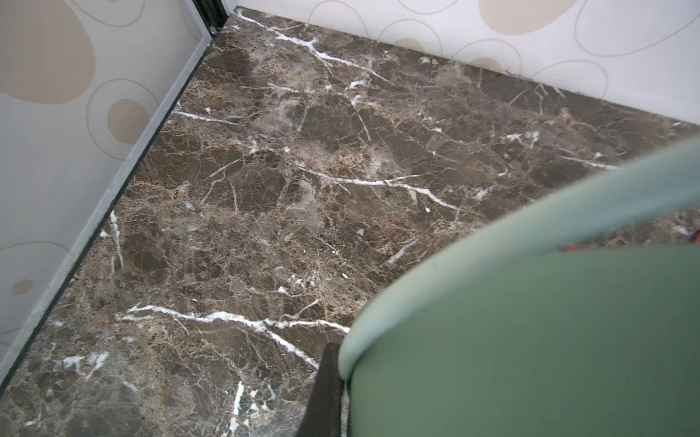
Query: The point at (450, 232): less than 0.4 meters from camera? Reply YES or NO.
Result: YES
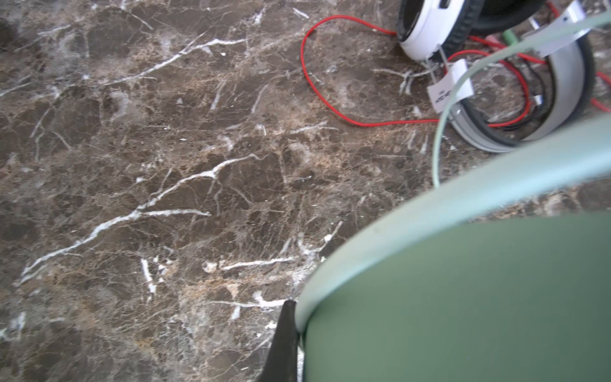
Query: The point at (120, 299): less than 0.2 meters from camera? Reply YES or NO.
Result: NO
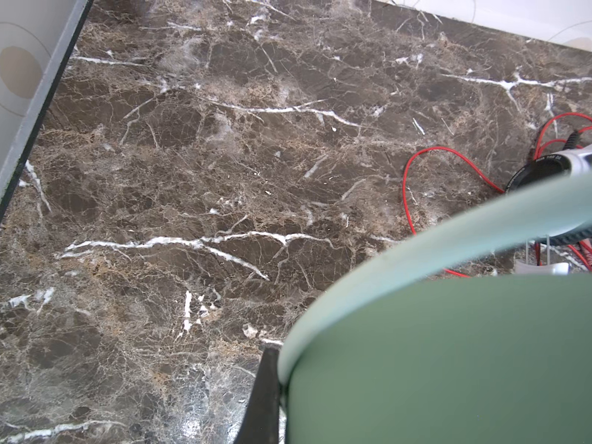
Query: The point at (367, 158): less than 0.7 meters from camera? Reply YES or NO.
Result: YES
